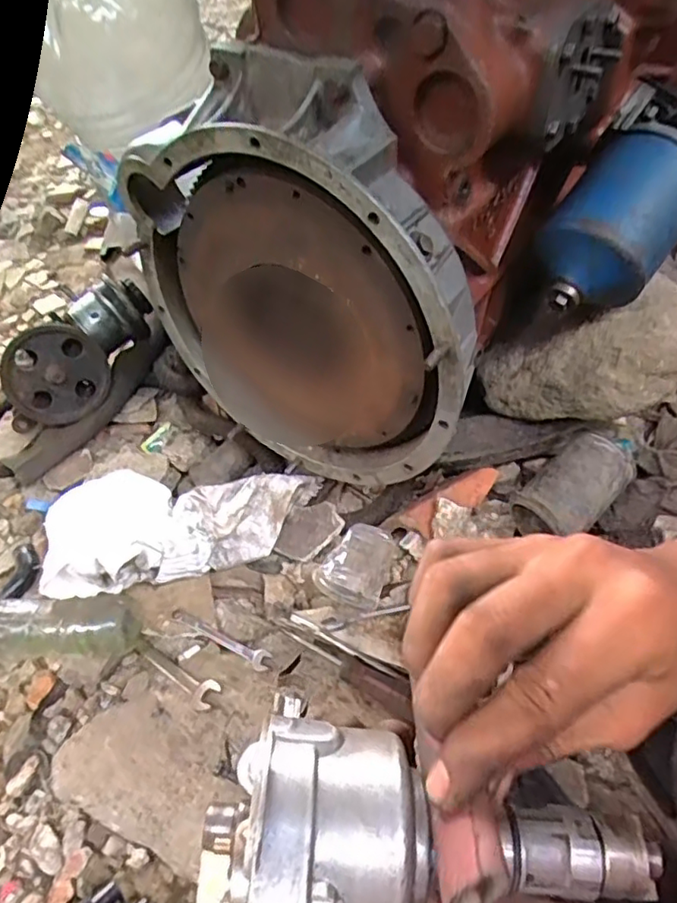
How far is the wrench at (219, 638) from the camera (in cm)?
64.4
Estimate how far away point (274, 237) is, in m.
0.53
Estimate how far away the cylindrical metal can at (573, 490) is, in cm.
65.1
